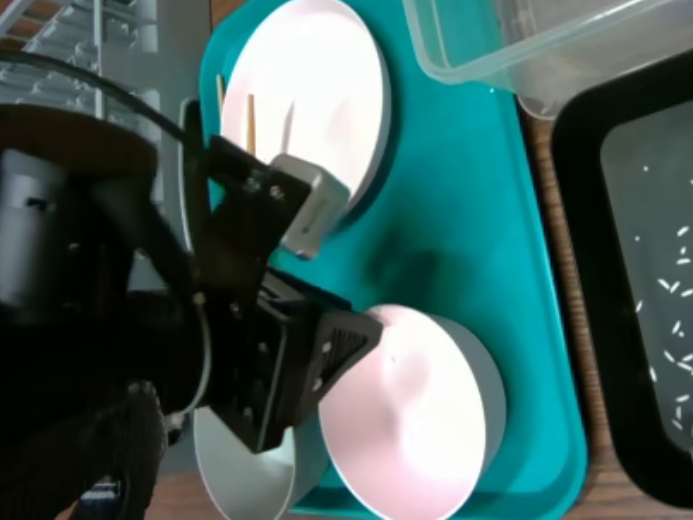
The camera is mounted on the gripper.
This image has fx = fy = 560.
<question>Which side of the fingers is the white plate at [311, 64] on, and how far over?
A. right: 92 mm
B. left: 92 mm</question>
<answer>B. left: 92 mm</answer>
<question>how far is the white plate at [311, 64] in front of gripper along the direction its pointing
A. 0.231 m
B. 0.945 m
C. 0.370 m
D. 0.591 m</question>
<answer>C. 0.370 m</answer>
